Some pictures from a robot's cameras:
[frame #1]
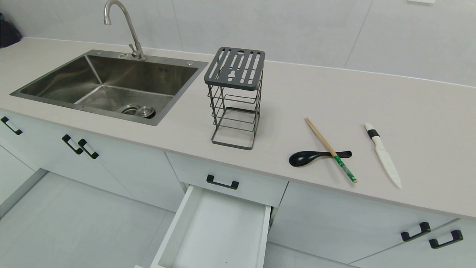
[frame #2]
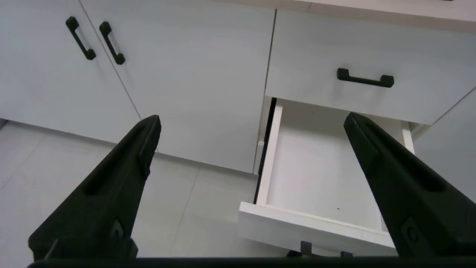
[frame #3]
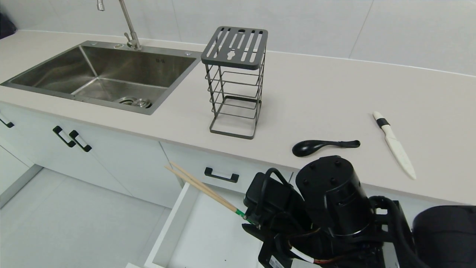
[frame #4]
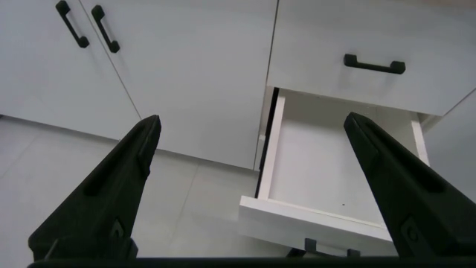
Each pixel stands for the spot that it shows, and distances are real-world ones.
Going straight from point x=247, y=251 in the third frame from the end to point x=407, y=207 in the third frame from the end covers eighty-eight centimetres.
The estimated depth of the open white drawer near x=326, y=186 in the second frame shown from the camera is sixty-five centimetres.
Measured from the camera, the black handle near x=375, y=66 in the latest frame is forty-three centimetres away.
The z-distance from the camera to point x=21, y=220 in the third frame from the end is ninety-two centimetres.
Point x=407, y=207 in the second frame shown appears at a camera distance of eight centimetres.
